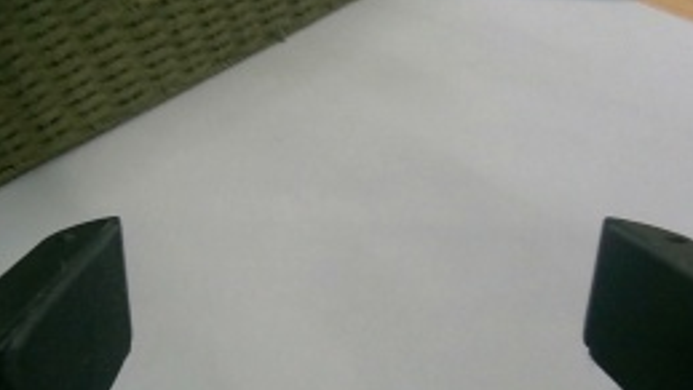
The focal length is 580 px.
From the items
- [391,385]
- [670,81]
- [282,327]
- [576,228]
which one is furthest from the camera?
[670,81]

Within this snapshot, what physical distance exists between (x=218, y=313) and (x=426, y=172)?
145 mm

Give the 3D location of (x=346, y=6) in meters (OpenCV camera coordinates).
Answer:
(-0.001, -0.149, 0.469)

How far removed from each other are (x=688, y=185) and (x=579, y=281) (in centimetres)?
9.0

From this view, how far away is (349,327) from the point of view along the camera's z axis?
0.283 meters

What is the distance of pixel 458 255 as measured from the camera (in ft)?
1.003

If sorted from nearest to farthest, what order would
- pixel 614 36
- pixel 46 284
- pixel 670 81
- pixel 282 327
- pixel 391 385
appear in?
pixel 46 284, pixel 391 385, pixel 282 327, pixel 670 81, pixel 614 36

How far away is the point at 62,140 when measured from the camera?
1.228ft

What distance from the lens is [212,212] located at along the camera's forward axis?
33.9 cm

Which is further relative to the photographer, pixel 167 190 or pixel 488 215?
pixel 167 190

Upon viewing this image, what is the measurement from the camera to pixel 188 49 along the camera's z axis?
40.2 centimetres

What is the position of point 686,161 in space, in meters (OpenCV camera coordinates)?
(0.186, -0.018, 0.334)

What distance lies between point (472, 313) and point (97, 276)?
22.6cm

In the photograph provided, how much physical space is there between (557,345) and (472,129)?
0.486 ft

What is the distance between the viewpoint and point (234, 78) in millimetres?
422

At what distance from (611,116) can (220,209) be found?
0.790 ft

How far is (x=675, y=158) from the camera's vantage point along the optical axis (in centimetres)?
33.7

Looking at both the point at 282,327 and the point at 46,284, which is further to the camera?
the point at 282,327

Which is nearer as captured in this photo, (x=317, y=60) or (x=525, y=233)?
(x=525, y=233)

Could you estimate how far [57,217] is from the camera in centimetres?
34.6

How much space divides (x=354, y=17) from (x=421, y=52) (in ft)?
0.228

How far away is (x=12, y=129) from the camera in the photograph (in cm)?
35.2

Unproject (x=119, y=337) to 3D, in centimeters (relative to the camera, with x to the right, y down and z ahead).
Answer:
(-3.7, 2.3, 9.0)
